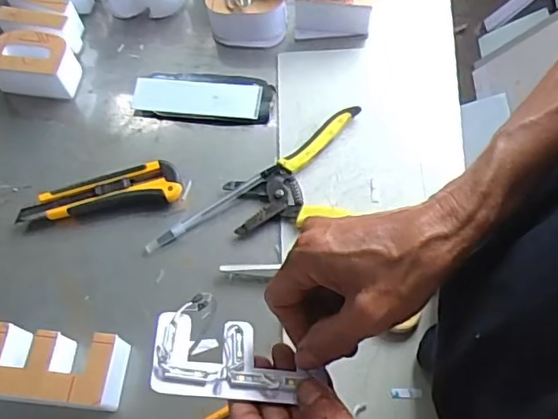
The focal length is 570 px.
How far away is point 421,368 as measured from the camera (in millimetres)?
473

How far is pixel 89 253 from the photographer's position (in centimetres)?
54.2

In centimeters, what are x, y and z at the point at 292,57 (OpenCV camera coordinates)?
(1.5, -16.7, 62.7)

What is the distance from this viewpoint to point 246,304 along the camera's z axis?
51.1 centimetres

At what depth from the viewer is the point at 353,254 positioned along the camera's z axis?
12.50 inches

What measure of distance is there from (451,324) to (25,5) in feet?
1.810

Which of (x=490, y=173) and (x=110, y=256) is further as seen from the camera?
(x=110, y=256)

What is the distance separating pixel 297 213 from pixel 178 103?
0.181m

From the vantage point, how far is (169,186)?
0.545 m

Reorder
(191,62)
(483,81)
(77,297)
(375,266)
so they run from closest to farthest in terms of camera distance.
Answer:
(375,266)
(77,297)
(191,62)
(483,81)

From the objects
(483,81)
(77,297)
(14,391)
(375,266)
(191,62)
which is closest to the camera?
(375,266)

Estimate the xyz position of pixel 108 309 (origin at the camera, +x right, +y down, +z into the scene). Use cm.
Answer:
(-15.4, 9.0, 51.7)

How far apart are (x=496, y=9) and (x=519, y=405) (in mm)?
1533

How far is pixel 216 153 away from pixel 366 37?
0.216m

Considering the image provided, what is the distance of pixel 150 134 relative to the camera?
0.593 m

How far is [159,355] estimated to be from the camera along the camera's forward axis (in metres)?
0.342

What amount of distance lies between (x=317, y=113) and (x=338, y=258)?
308mm

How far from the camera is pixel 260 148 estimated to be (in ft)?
1.907

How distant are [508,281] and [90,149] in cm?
43.2

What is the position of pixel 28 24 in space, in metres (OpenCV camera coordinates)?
(-0.268, -0.199, 0.611)

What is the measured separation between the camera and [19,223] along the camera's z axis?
1.787ft

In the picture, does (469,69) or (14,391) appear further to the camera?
(469,69)

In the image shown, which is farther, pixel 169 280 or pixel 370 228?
pixel 169 280
